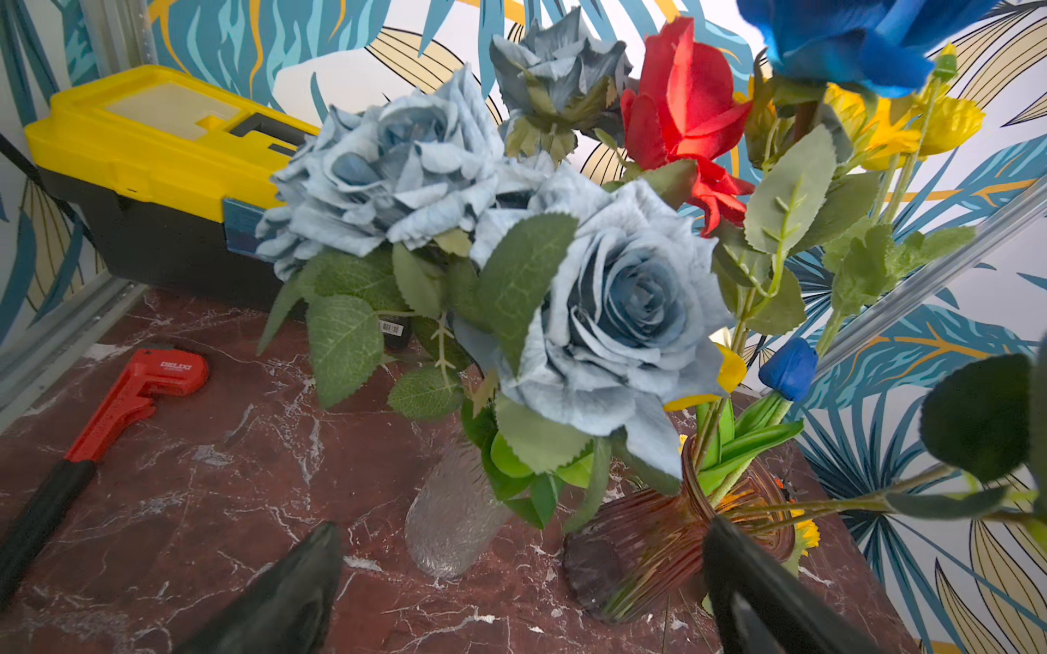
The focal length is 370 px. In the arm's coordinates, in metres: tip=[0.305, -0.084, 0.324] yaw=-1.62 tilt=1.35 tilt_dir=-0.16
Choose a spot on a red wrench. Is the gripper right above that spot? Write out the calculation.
Red wrench: pixel (136, 391)
Spot straight below the gripper: below the picture
Error right in the picture ≈ -0.245 m
Error up in the picture ≈ 0.179 m
Picture right, in the arm's axes = (cos(yaw), sin(yaw)) = (cos(-1.62), sin(-1.62)) = (-0.049, -0.999)
Picture up, in the arm's axes = (-sin(yaw), cos(yaw)) = (0.999, -0.049)
Move = error right × picture right + error up × picture up = -0.245 × (-0.049, -0.999) + 0.179 × (0.999, -0.049) = (0.191, 0.236) m
Goal = tip + move = (0.305, -0.084) + (0.191, 0.236) = (0.496, 0.152) m
Distance to move = √(0.191² + 0.236²) = 0.304 m
Lined up (within 0.02 m)? 0.304 ≥ 0.02, so no
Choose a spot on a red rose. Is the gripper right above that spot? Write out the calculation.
Red rose: pixel (685, 96)
Spot straight below the gripper: below the picture
Error right in the picture ≈ 0.030 m
Error up in the picture ≈ 0.132 m
Picture right, in the arm's axes = (cos(yaw), sin(yaw)) = (cos(-1.62), sin(-1.62)) = (-0.049, -0.999)
Picture up, in the arm's axes = (-sin(yaw), cos(yaw)) = (0.999, -0.049)
Move = error right × picture right + error up × picture up = 0.030 × (-0.049, -0.999) + 0.132 × (0.999, -0.049) = (0.130, -0.036) m
Goal = tip + move = (0.305, -0.084) + (0.130, -0.036) = (0.435, -0.120) m
Distance to move = √(0.130² + (-0.036)²) = 0.135 m
Lined up (within 0.02 m)? 0.135 ≥ 0.02, so no
